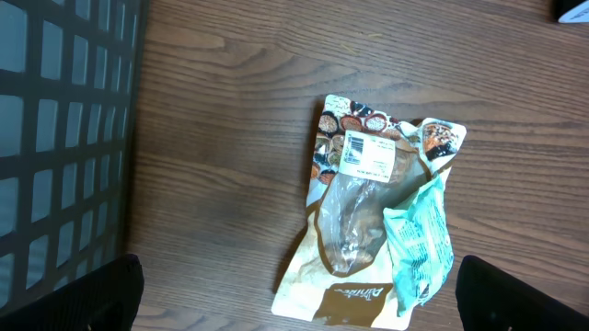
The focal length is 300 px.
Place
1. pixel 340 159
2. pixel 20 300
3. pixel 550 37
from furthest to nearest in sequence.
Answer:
pixel 550 37 > pixel 340 159 > pixel 20 300

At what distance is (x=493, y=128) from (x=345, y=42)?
0.177m

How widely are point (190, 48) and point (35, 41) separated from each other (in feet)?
0.512

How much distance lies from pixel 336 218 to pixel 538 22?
11.03 inches

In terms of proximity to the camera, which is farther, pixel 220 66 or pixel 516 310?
pixel 220 66

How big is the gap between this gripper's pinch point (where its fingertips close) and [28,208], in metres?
0.145

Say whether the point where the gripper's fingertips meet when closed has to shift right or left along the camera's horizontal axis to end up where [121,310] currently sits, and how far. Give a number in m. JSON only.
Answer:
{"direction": "left", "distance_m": 0.049}

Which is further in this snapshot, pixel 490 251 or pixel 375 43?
pixel 490 251

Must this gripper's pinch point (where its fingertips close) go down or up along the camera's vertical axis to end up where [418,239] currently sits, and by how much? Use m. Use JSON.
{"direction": "down", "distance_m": 0.033}

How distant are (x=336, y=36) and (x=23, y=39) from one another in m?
0.234

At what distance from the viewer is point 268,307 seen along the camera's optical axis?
12.72 inches

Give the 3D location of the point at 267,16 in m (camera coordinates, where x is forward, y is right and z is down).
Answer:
(0.282, -0.027, -0.143)

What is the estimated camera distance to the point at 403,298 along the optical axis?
29.6cm

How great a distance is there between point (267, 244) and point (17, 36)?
247mm

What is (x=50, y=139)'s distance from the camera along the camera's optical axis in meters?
0.158

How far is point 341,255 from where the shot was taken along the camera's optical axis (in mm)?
289

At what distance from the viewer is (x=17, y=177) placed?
139mm

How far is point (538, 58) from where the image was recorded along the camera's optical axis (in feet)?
0.980

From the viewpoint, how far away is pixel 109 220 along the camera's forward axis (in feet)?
0.847

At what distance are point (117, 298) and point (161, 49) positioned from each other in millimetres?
261

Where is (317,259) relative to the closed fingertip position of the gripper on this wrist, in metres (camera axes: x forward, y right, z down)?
(0.198, 0.021, 0.057)

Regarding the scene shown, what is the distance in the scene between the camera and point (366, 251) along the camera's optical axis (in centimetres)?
29.0

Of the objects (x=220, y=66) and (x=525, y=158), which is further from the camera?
(x=525, y=158)

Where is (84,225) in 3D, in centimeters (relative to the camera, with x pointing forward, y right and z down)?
(21.1, -15.1, 4.2)

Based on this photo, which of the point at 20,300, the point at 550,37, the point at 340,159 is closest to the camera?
the point at 20,300

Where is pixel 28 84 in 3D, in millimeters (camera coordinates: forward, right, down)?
(137, -124, -38)

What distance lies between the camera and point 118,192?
0.269 m
